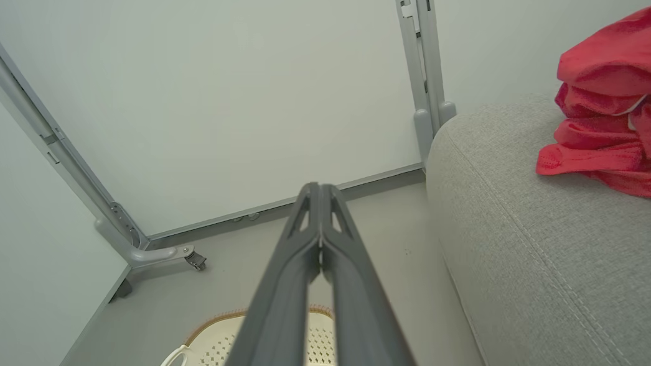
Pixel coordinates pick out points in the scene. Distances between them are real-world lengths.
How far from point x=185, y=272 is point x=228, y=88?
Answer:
Roughly 57.7 centimeters.
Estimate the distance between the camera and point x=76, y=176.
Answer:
Around 80.3 centimeters.
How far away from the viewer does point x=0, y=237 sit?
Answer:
Roughly 58.1 centimeters from the viewpoint.
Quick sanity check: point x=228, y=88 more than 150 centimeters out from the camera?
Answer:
no
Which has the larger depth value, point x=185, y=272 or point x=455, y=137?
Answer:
Point x=185, y=272 is more distant.
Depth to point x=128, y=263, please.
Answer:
Roughly 88.8 centimeters from the viewpoint.
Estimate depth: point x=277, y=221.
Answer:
Somewhere near 100.3 centimeters.
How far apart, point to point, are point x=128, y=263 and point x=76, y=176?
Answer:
Close to 29.6 centimeters.
